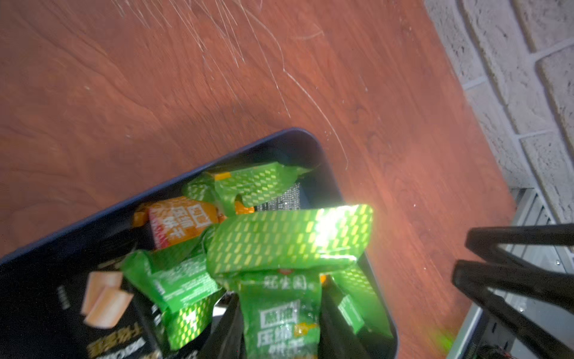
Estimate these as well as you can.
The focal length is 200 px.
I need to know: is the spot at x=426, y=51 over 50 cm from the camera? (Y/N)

N

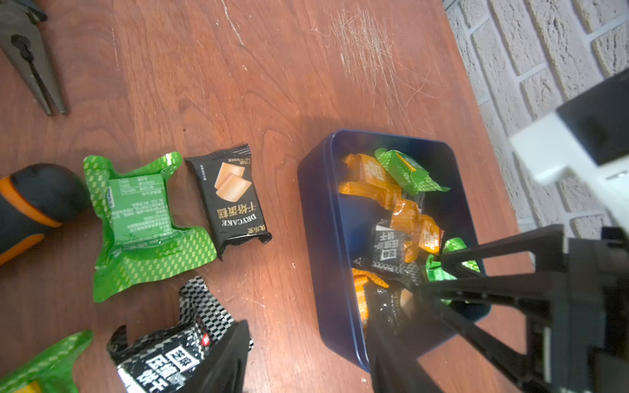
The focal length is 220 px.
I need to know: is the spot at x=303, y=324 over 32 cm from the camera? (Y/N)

N

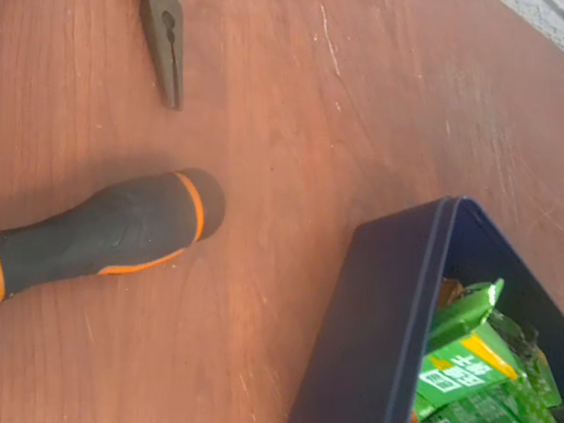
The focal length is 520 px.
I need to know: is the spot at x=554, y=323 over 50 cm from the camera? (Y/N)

N

